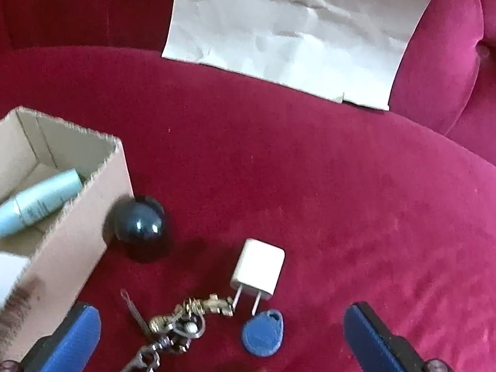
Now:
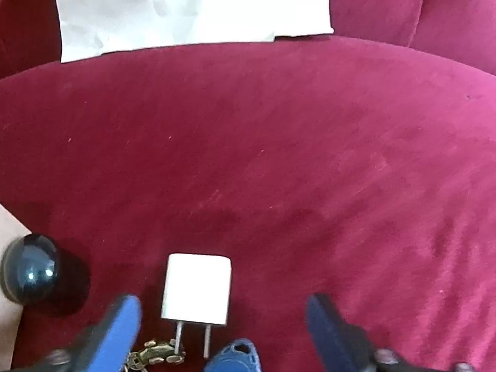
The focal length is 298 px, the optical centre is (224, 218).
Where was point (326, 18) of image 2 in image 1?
[387, 96]
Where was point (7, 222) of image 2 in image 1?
[124, 180]
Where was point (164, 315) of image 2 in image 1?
[235, 276]
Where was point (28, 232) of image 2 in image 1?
[132, 193]
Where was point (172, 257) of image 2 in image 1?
[248, 240]
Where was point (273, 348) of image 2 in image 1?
[294, 322]
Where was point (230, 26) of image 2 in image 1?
[312, 79]
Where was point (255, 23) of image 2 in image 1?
[331, 83]
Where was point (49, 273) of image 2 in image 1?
[154, 228]
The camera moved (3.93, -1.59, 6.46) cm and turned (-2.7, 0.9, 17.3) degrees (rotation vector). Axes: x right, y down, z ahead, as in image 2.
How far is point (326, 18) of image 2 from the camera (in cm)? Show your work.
Match in image 1: (387, 96)
Lens distortion: too large to triangulate
Depth ≈ 24.9 cm
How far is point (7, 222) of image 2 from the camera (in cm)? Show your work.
Match in image 1: (124, 180)
Lens distortion: too large to triangulate
Depth ≈ 12.6 cm
